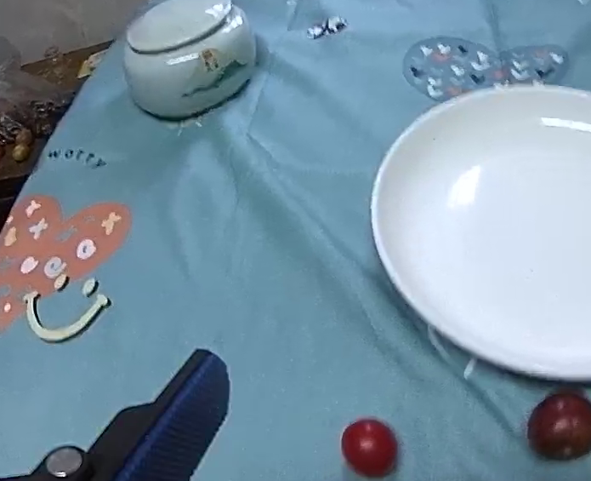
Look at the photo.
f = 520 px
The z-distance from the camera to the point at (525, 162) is 14.5 inches.
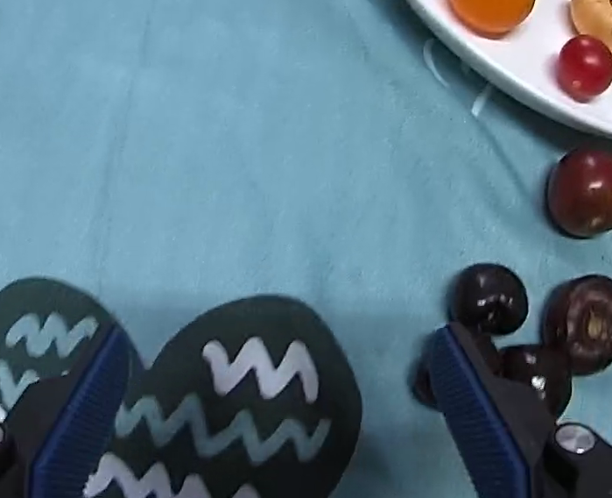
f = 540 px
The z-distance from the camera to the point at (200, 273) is 7.8 inches.
